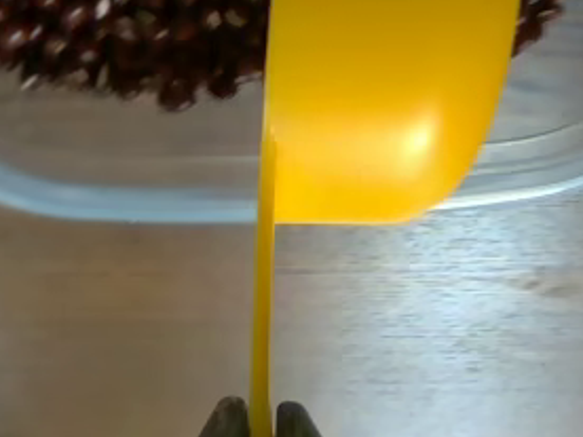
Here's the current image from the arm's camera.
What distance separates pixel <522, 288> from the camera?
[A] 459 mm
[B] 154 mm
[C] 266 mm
C

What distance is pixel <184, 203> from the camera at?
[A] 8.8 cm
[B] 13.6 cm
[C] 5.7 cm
B

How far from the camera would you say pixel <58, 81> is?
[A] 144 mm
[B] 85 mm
A

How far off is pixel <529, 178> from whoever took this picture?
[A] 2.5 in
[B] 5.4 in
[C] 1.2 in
B

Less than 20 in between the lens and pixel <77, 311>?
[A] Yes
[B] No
A

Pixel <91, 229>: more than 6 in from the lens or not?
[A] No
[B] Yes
B

